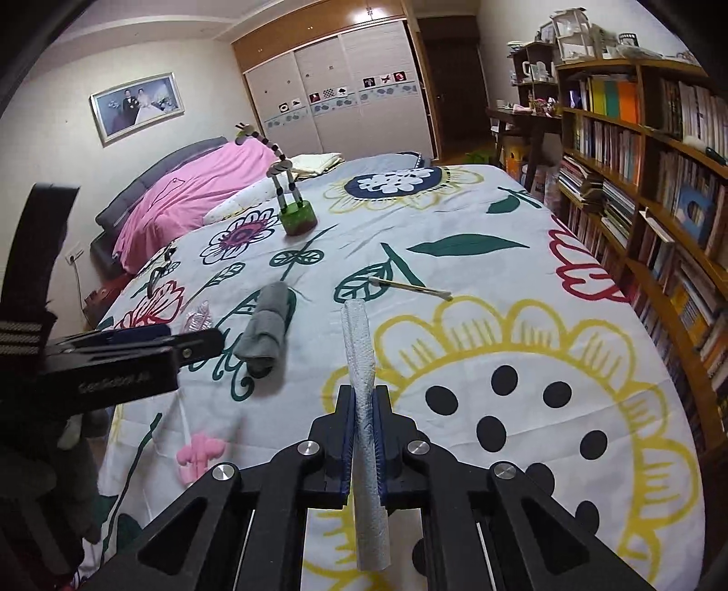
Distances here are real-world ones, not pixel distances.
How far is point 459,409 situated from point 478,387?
0.059 ft

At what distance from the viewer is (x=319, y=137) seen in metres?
3.167

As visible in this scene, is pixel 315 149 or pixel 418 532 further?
pixel 315 149

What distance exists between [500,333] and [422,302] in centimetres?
6.3

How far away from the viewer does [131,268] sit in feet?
4.458

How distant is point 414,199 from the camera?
1.112ft

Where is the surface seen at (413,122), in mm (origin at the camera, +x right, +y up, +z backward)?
(580, 2426, -2778)

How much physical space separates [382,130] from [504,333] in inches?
144.64

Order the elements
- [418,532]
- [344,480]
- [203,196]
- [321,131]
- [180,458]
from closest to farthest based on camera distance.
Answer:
1. [344,480]
2. [418,532]
3. [180,458]
4. [203,196]
5. [321,131]

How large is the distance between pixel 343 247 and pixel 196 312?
0.180 metres

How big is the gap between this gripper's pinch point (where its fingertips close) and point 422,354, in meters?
0.058

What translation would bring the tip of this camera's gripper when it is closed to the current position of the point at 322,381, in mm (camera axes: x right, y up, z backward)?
(-29, -3, -48)

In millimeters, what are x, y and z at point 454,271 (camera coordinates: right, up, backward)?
(73, 41, -222)

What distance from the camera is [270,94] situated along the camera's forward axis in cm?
275.7

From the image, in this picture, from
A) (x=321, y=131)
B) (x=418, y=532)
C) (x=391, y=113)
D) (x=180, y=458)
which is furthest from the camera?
(x=321, y=131)

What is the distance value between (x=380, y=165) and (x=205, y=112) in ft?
7.745

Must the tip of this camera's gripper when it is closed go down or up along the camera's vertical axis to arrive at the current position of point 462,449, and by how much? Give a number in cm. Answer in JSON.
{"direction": "down", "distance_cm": 2.9}

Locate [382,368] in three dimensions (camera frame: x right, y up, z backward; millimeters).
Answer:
(11, -30, -174)

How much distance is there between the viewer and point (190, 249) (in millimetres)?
437

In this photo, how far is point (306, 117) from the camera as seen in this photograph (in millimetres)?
2973

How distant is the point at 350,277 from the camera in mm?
246

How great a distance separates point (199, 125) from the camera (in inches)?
85.25

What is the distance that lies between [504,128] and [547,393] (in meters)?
2.801

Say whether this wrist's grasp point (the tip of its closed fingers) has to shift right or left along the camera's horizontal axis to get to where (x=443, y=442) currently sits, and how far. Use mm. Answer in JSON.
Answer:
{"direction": "right", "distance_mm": 39}

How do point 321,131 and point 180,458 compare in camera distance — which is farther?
point 321,131

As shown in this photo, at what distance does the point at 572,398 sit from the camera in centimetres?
12.5

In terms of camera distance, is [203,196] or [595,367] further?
[203,196]
